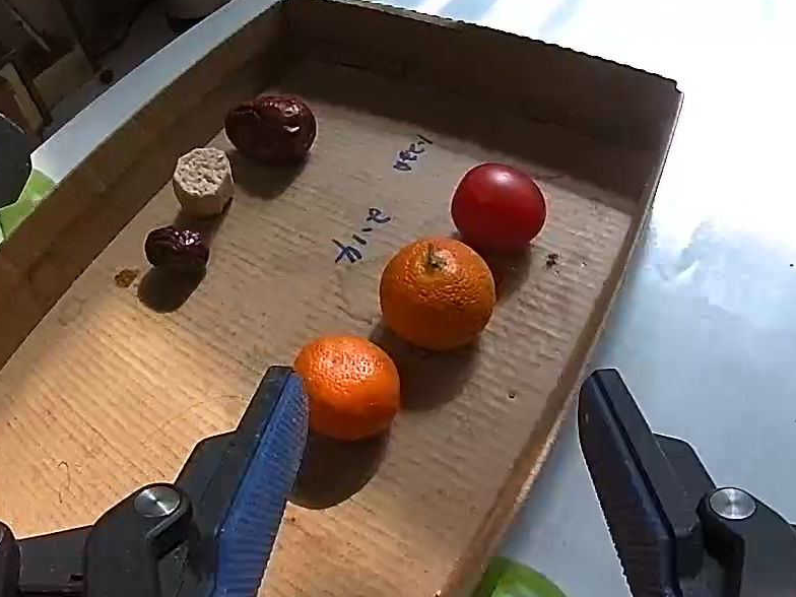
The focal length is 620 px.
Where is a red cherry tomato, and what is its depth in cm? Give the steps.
Pixel: (496, 206)
Endpoints: (451, 208), (545, 208)
Size in pixels = 545 - 451 = 94 px
True size ≈ 3.2 cm
Depth = focal length × true size / size in pixels = 620 × 3.2 / 94 = 21.1 cm
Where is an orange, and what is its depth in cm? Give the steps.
Pixel: (435, 284)
Endpoints: (380, 293), (494, 293)
Size in pixels = 494 - 380 = 114 px
True size ≈ 3.5 cm
Depth = focal length × true size / size in pixels = 620 × 3.5 / 114 = 19.0 cm
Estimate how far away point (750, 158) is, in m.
0.24
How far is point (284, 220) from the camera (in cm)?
24.1
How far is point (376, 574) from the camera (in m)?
0.15
